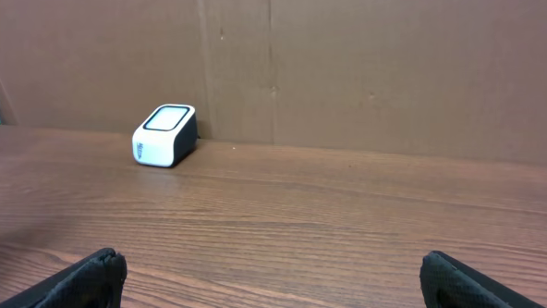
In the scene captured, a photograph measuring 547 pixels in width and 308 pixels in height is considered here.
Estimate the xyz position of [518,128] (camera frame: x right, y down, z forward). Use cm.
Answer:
(44.1, -4.6, 52.5)

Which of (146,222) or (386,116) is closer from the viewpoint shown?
(146,222)

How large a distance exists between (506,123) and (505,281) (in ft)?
1.110

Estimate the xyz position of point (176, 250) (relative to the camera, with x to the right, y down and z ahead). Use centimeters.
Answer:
(-11.9, 11.8, 36.8)

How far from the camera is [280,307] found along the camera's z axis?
29.1 centimetres

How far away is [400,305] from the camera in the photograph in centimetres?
28.7

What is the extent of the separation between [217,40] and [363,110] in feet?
1.050

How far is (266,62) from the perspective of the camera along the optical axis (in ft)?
1.937

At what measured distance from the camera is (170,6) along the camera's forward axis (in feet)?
1.955

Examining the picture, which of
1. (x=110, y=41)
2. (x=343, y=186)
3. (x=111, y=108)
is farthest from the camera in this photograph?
(x=111, y=108)

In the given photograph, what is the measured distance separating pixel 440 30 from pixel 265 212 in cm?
41.4

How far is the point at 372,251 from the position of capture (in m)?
0.356

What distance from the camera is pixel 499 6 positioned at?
458 mm

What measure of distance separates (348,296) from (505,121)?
1.499 feet

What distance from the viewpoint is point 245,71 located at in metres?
0.610

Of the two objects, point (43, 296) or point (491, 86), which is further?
point (491, 86)

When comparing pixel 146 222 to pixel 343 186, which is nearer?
pixel 146 222

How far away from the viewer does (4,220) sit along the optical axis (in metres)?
0.432

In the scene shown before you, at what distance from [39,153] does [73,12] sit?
1.041ft

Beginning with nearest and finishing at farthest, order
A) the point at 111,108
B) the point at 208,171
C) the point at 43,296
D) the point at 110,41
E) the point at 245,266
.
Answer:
1. the point at 43,296
2. the point at 245,266
3. the point at 208,171
4. the point at 110,41
5. the point at 111,108

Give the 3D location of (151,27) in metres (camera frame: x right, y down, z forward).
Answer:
(-0.253, -0.263, 0.626)

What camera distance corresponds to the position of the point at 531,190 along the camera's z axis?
46.4cm

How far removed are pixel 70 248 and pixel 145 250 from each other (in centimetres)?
9.7
